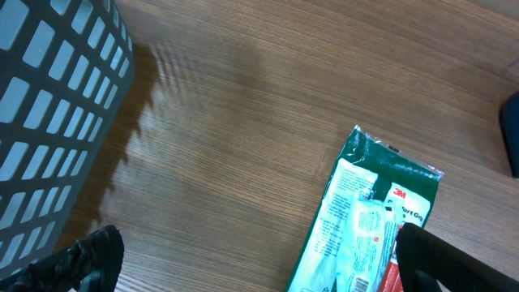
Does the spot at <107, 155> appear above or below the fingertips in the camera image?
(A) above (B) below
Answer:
(A)
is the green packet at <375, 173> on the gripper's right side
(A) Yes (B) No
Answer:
(A)
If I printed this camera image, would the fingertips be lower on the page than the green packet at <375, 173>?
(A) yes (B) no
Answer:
(A)
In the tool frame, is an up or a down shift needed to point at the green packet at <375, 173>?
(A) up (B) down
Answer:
(B)
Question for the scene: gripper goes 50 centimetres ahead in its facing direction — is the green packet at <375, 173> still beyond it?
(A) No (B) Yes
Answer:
(A)
